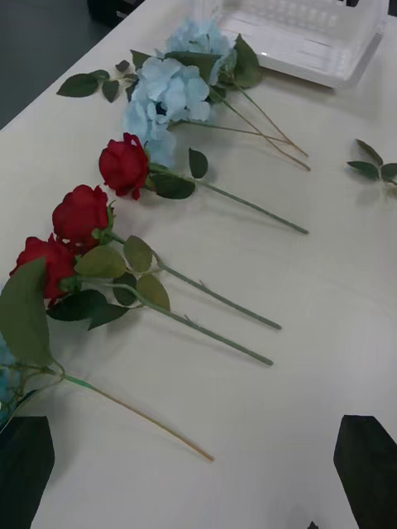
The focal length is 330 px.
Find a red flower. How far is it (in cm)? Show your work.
Location: (123, 168)
Edges: (115, 191), (132, 136)
Span in pixels = √((132 - 115)² + (191 - 136)²) = 58 px
Real span ≈ 7.7 cm
Distance from the camera = focal length · real span / span in pixels = 330 · 7.7 / 58 = 43.8 cm
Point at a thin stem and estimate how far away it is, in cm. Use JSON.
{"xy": [160, 263], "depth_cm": 43.2}
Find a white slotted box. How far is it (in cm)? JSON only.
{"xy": [328, 43], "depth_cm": 74.1}
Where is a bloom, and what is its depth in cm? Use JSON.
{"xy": [58, 261], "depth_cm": 34.9}
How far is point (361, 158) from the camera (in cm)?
57.4
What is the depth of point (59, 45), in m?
1.959
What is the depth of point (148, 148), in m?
0.479
